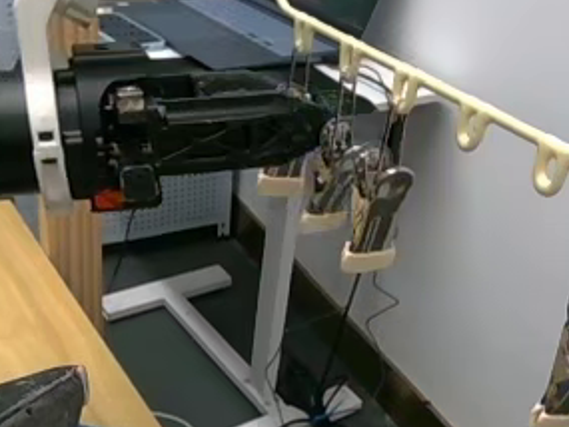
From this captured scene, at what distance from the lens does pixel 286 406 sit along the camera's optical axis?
130.0cm

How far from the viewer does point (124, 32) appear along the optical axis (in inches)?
47.83

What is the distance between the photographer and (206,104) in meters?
0.315

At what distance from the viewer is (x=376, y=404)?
136.2cm

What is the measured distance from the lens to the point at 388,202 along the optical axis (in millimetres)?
353

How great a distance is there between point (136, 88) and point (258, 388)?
1055mm

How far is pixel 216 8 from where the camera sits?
53.66 inches

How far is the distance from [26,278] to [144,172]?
0.342 m

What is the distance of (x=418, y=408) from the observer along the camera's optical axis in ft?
4.164

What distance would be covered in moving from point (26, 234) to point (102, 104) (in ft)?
1.310

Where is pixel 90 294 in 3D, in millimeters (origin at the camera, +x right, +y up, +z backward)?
(-168, -70, -672)

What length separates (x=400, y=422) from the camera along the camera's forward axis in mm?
1313

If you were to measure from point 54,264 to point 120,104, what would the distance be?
384 mm

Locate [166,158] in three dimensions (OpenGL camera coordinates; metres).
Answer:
(-0.047, 0.022, -0.317)

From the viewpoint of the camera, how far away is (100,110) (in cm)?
31.1

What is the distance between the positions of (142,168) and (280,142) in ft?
0.189

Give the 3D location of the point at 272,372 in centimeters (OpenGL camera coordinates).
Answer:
(-2.0, -27.0, -130.8)
